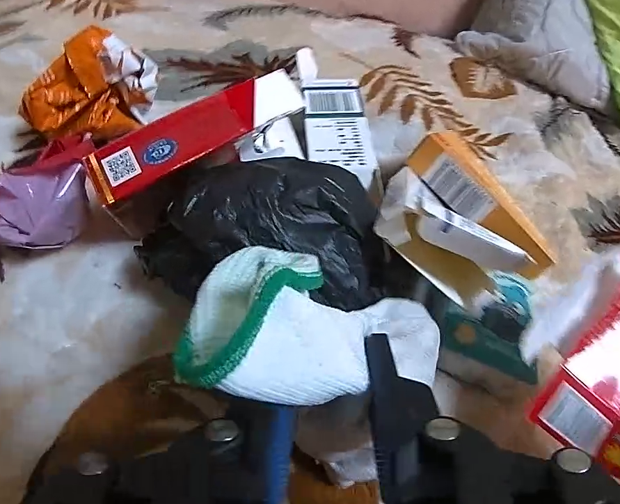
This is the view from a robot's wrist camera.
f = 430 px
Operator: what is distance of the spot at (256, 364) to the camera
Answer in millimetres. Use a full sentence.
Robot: Relative to the camera, the spot at (256, 364) sits at a depth of 82 millimetres.
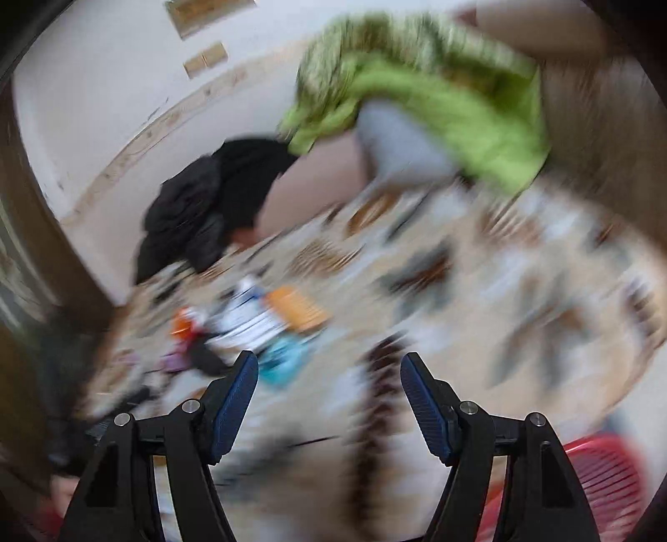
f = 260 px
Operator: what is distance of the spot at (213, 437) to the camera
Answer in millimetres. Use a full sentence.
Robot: Relative to the camera, the spot at (213, 437) sits at a depth of 63 millimetres.
